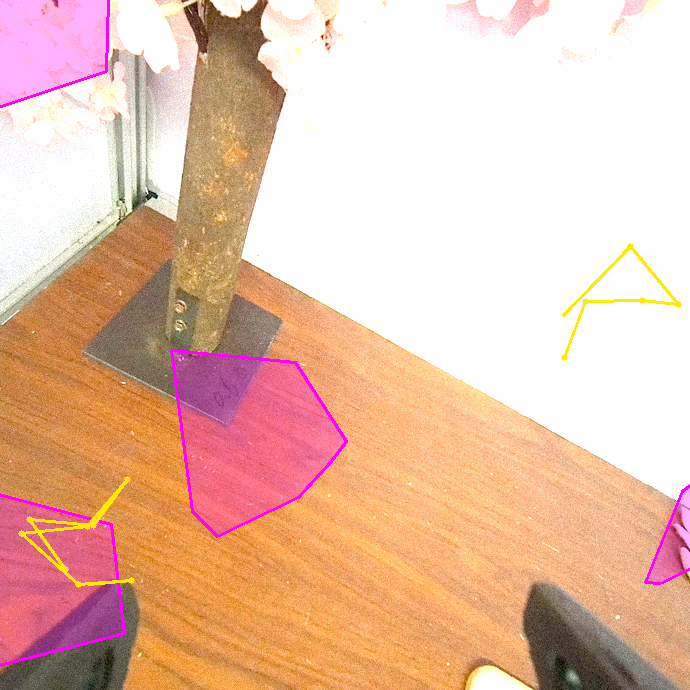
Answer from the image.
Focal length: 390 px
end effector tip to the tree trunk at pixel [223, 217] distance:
24.0 centimetres
